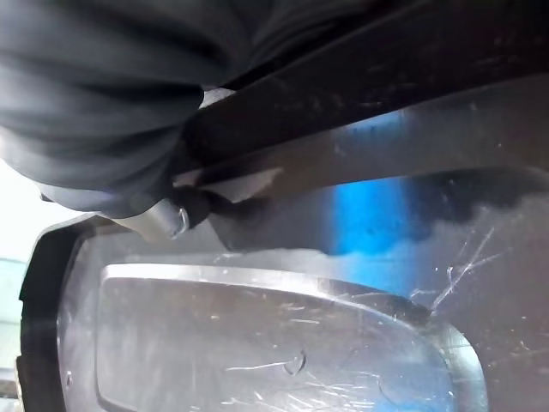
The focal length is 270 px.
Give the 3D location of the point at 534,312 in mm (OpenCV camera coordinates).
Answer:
(72, 24, 70)

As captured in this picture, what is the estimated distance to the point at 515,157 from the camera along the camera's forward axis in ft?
0.243

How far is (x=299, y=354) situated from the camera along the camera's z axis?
122mm

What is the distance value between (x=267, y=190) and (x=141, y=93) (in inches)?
2.62

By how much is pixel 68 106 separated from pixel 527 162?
115 mm

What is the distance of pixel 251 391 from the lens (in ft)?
0.471

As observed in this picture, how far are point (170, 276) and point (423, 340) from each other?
128 mm

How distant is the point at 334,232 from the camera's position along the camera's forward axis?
0.102 metres

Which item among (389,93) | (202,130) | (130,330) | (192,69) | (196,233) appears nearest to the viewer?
(192,69)

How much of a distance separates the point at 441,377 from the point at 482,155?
0.220ft

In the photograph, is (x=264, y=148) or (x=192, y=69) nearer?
(x=192, y=69)

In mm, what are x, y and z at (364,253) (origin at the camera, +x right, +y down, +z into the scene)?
(37, 12, 96)

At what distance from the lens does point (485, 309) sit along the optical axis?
76 millimetres

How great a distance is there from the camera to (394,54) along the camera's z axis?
0.075 metres

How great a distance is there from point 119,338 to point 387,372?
202mm

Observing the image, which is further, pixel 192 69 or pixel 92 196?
pixel 92 196

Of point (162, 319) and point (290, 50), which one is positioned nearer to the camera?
point (290, 50)

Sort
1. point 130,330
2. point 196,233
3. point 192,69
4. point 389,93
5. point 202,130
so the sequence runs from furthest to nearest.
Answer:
point 130,330, point 196,233, point 202,130, point 389,93, point 192,69

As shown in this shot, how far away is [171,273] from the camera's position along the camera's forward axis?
0.520 feet

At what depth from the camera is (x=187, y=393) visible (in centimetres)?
17.1

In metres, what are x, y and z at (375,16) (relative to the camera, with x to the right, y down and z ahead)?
(0.029, -0.051, 0.068)

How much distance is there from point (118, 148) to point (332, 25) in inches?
2.60

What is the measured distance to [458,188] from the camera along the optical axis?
81 millimetres
